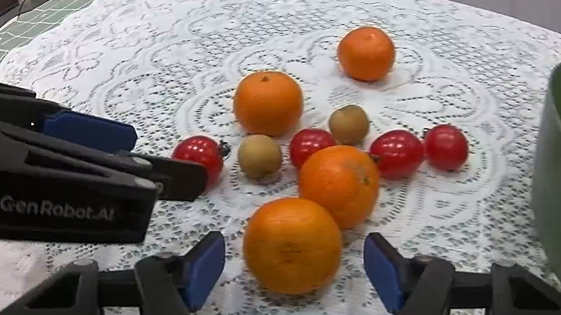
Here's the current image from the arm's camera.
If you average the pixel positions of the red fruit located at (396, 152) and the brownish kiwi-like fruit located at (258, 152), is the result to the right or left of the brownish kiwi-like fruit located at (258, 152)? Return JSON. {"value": "right"}
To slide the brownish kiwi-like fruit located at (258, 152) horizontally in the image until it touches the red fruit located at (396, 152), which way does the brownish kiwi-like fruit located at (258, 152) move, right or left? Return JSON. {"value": "right"}
